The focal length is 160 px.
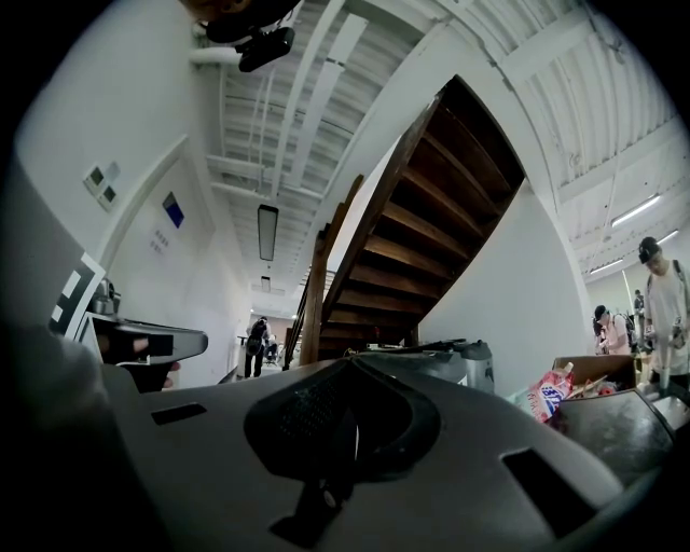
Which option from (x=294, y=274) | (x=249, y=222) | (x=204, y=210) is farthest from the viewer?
(x=294, y=274)

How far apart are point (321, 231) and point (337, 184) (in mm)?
722

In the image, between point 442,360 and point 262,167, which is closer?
point 442,360

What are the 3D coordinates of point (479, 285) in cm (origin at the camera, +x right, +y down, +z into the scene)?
(142.9, 12.8, 151.3)

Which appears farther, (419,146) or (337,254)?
(337,254)

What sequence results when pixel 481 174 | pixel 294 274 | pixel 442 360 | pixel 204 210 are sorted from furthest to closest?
pixel 294 274, pixel 204 210, pixel 481 174, pixel 442 360

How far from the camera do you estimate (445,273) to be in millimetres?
1691

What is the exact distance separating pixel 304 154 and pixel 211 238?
1.51m

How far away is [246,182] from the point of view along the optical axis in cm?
152.1

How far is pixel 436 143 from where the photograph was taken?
2.975 ft

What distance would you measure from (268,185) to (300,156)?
2.136 feet

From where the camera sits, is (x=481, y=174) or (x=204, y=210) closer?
(x=481, y=174)

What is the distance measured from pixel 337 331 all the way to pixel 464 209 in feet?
6.40

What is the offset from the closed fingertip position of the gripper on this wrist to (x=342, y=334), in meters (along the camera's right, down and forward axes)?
(-0.072, 0.711, 1.857)

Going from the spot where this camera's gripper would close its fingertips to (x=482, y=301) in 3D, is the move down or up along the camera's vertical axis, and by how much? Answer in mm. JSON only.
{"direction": "down", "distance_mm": 244}

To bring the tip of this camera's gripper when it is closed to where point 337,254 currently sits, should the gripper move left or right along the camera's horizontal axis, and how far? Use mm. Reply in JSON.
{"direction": "left", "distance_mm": 115}

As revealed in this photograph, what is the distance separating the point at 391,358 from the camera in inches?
28.76

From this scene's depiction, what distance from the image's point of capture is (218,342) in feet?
7.75

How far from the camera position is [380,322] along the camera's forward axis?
6.482ft

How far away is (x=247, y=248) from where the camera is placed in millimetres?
2937

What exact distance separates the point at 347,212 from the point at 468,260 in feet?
4.76

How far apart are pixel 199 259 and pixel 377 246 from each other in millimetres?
1897

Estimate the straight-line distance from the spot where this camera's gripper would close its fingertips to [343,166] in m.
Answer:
1.50

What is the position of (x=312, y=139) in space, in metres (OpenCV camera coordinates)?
(-0.267, -0.980, 0.986)

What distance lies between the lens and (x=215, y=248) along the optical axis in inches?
70.64

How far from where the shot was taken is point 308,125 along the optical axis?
886 millimetres

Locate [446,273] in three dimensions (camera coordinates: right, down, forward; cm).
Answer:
(111.7, -0.2, 170.1)
